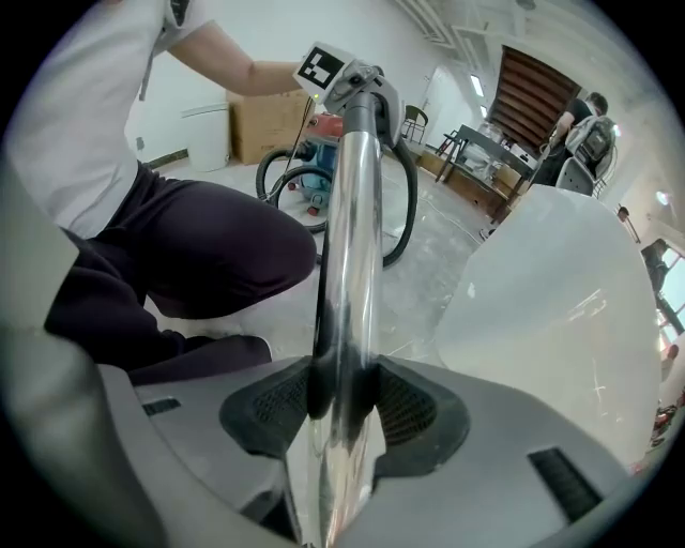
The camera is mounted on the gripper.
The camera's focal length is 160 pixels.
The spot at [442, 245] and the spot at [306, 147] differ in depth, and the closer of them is the spot at [306, 147].
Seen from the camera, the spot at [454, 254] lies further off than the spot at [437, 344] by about 37 cm.
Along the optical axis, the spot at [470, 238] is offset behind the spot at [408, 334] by 58 cm.
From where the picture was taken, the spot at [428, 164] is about 216 cm away.
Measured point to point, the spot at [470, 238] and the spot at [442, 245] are 47 cm apart.
